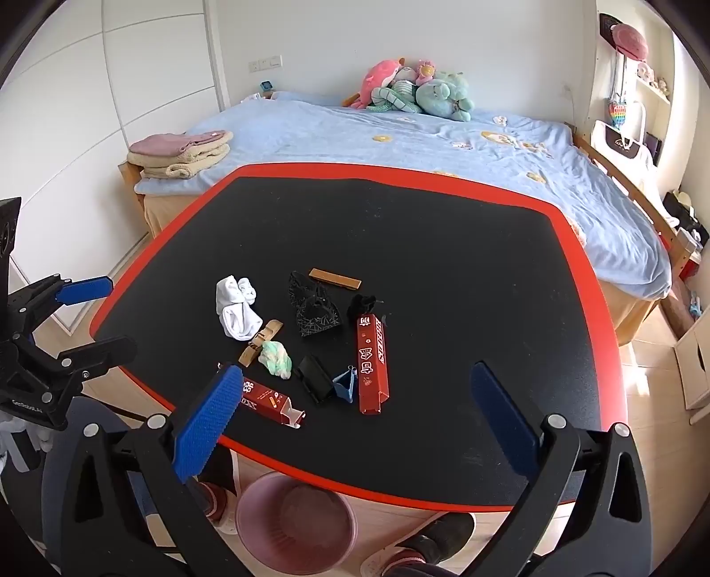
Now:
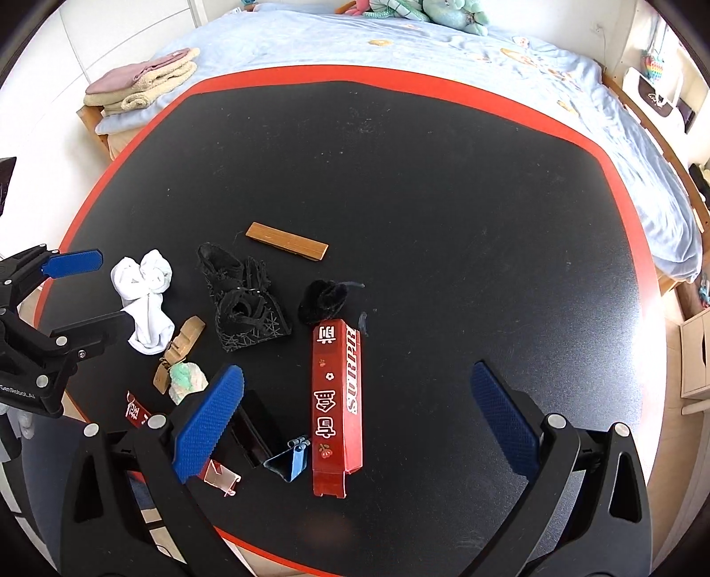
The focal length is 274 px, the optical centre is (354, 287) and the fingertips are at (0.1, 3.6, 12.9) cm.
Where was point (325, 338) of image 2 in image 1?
[364, 323]
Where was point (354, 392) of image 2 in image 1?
[382, 352]
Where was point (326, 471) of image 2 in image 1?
[367, 394]
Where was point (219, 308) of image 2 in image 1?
[302, 307]
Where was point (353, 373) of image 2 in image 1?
[381, 342]
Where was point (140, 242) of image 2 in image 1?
[219, 276]
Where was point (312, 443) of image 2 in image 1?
[359, 377]
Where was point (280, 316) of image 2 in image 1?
[338, 312]
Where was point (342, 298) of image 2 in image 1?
[373, 301]
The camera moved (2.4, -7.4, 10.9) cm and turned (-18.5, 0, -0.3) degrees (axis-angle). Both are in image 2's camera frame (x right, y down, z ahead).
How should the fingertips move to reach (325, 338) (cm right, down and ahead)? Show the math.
Match in image 1: (364, 323)
Lens distortion: small
With the camera's turn undone = (364, 323) rotated by (18.5, 0, 0.3) degrees = (364, 234)
Disparity in y = 234 - 338 = -104 px
Pixels from centre = 234 - 287 = -53 px
Depth = (focal length * move down - pixels from centre * move ahead) / disparity = (274 * (-7.4) - (-53) * 10.9) / (-104) = (-2027.6 - (-577.7)) / (-104) = -1449.9 / (-104) = 13.9 cm
Right of the camera = (x - centre x) * depth / focal length = (325 - 354) * 13.9 / 274 = -1.5 cm
Down from the camera = (y - centre y) * depth / focal length = (338 - 287) * 13.9 / 274 = 2.6 cm
Offset = (right, down, depth) - fingertips = (-1.5, 2.6, 13.9) - (0.1, 3.6, 12.9) = (-1.6, -1.0, 1.0) cm
Would the fingertips close on that exact spot? maybe
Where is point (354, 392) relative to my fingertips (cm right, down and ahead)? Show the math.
Match in image 1: (382, 352)
Lens distortion: small
With the camera's turn undone = (382, 352) rotated by (18.5, 0, 0.3) degrees = (381, 262)
Disparity in y = 262 - 392 = -130 px
Pixels from centre = 262 - 287 = -25 px
Depth = (focal length * move down - pixels from centre * move ahead) / disparity = (274 * (-7.4) - (-25) * 10.9) / (-130) = (-2027.6 - (-272.5)) / (-130) = -1755.1 / (-130) = 13.5 cm
Right of the camera ≈ 0.0 cm
Down from the camera ≈ 5.5 cm
Offset = (right, down, depth) - fingertips = (0.0, 5.5, 13.5) - (0.1, 3.6, 12.9) = (-0.1, 1.9, 0.6) cm
Would the fingertips close on that exact spot? no
